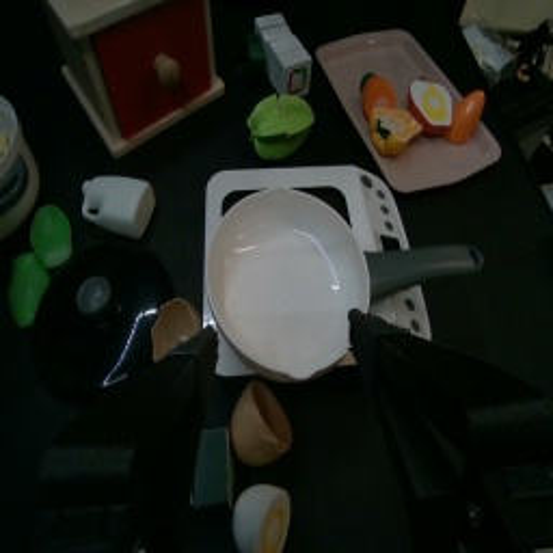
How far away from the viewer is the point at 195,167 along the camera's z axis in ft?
1.362

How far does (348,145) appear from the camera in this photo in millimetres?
443

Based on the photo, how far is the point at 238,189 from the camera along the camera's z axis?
0.365 metres

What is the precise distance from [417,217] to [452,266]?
5.55 inches

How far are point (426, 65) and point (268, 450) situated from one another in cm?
48.1

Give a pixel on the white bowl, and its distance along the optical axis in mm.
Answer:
[281,271], 305 mm

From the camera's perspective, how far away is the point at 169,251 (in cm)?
36.4

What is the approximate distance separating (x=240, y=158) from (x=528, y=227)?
350mm

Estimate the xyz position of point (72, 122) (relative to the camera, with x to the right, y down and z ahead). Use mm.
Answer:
(-268, -154, 438)

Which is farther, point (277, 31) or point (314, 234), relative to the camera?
point (277, 31)

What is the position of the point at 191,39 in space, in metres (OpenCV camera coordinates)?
(-0.102, -0.212, 0.398)

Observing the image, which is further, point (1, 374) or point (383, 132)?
point (383, 132)

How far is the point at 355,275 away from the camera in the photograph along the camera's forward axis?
286 mm

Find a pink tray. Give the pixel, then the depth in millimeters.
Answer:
[394, 59], 526 millimeters

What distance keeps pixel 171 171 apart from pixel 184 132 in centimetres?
5.3

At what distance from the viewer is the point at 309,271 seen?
1.002ft

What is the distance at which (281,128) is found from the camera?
15.74 inches

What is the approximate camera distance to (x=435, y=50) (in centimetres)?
54.0
